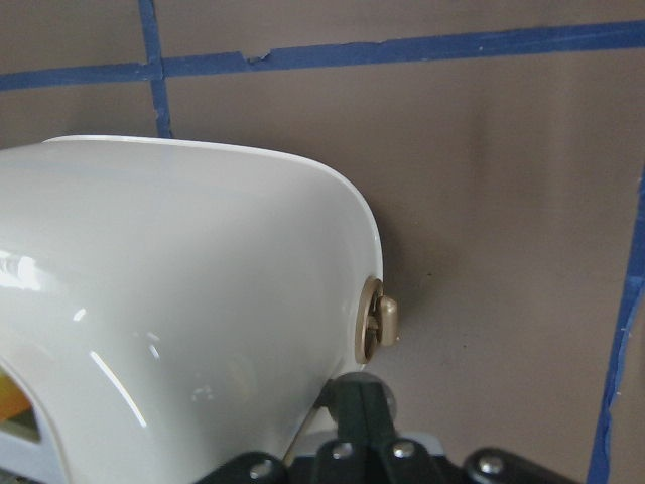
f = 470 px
(1) Need depth of the beige knob at [383, 321] from the camera. In mm, please.
Solution: It's about 211 mm away.
(2) What's the z-distance of point [354, 88] from the camera, in mm?
Solution: I'd estimate 223 mm.
(3) Where along the depth axis is point [612, 31], counting from the camera, in mm?
Solution: Roughly 182 mm from the viewpoint.
(4) Who's closer to the camera, point [122, 409] or point [83, 121]?
Solution: Closer: point [122, 409]
(5) What's the depth of point [590, 180] in this frame, in mm?
Solution: Estimated at 201 mm.
(6) Tell me which of point [173, 412] and point [617, 78] is more distant from the lens.
Solution: Point [617, 78] is further away.
